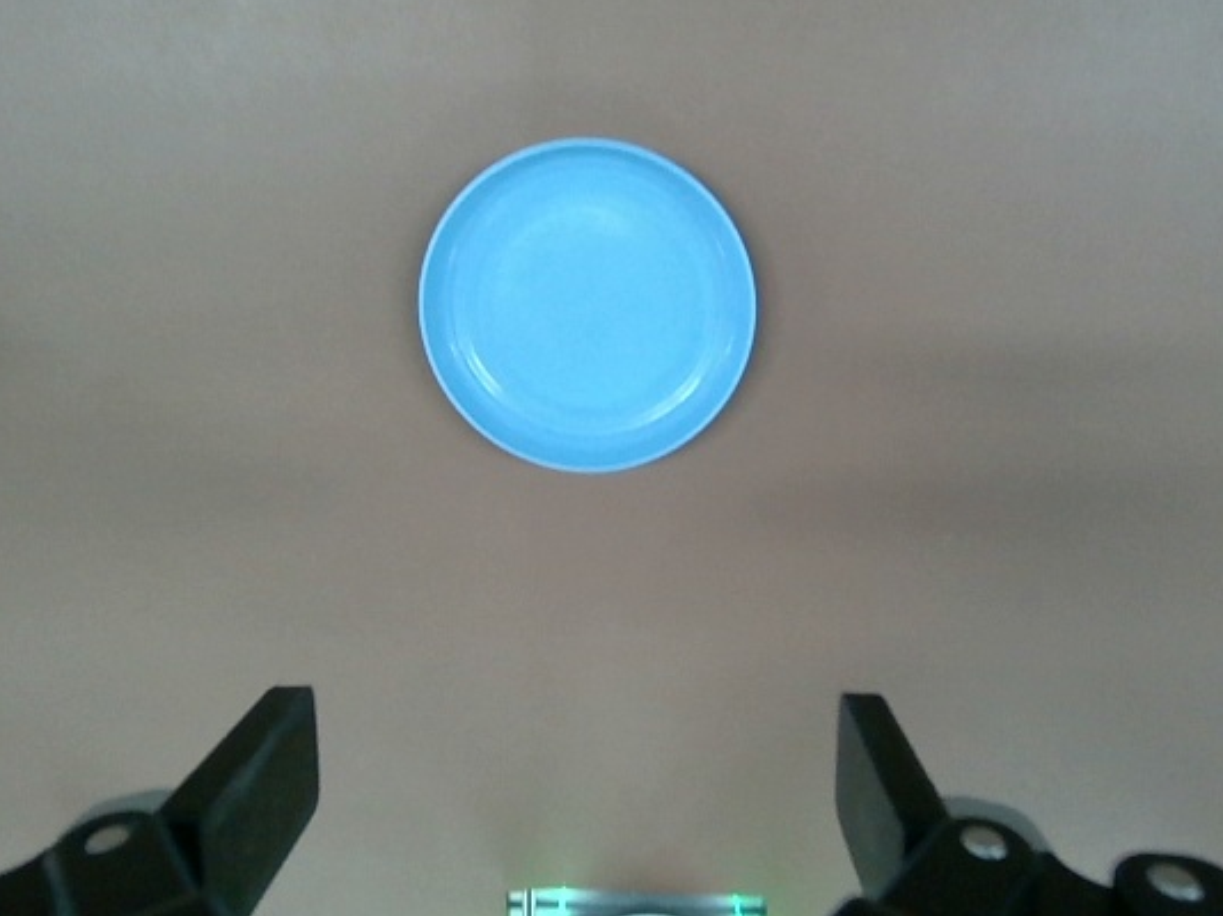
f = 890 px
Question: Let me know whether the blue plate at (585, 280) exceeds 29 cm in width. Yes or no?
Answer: No

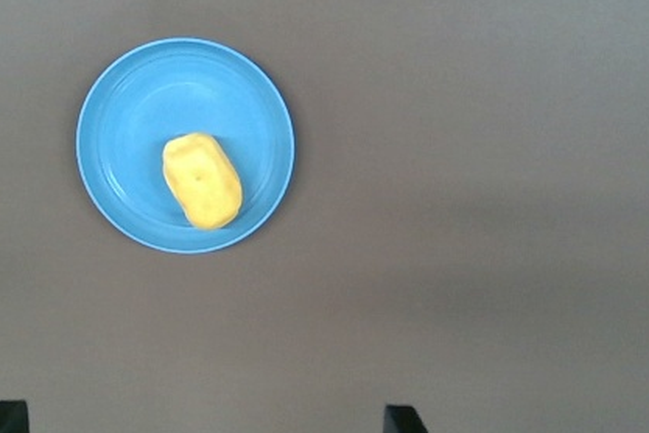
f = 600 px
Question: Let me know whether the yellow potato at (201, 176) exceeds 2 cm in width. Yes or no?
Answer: Yes

